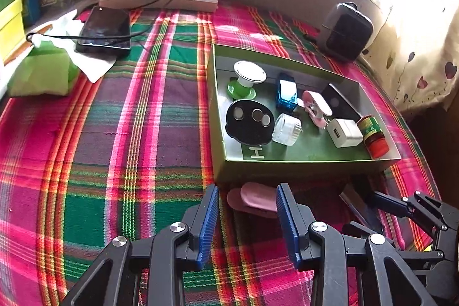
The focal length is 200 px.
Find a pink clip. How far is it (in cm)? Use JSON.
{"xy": [317, 107], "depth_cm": 22.7}
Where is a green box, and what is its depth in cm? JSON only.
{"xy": [245, 162], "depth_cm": 12.7}
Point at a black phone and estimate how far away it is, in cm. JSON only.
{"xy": [106, 22], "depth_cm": 20.0}
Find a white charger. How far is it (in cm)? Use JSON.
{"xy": [345, 133], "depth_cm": 20.8}
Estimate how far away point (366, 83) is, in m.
0.410
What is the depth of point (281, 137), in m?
0.177
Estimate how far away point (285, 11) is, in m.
0.493
